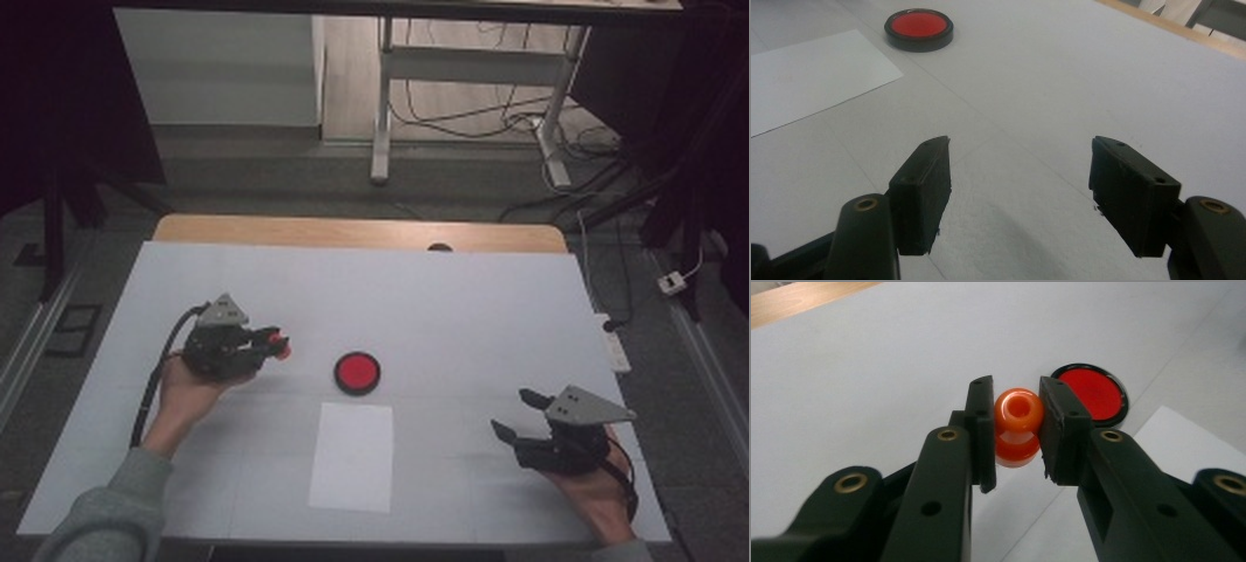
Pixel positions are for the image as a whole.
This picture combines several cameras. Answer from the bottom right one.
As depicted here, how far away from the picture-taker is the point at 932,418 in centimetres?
19.7

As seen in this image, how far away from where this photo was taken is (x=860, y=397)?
0.201 meters

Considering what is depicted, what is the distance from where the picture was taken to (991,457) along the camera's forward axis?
3.36 inches

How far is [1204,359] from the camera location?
0.878ft

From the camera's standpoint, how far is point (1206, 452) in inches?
7.97

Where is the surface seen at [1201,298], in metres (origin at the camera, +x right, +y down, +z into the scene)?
(0.274, -0.166, 0.339)

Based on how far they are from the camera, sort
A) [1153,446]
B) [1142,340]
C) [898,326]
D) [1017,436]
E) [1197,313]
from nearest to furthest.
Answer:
[1017,436]
[1153,446]
[898,326]
[1142,340]
[1197,313]

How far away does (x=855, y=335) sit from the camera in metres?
0.240

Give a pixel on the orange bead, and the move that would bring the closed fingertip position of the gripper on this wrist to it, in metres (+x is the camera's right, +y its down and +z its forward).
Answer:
(1019, 427), offset (0.003, 0.007, -0.006)

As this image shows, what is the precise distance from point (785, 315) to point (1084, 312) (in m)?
0.327

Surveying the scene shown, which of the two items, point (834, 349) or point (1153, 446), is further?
point (834, 349)

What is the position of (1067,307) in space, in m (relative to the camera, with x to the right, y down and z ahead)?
(0.082, -0.136, 0.299)

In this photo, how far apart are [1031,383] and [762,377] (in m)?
0.221

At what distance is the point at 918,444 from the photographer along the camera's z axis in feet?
0.601

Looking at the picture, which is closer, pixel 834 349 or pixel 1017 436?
pixel 1017 436

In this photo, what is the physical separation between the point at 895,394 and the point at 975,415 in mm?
147

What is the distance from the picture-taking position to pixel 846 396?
0.200m

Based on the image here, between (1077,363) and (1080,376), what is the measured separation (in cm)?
1.4
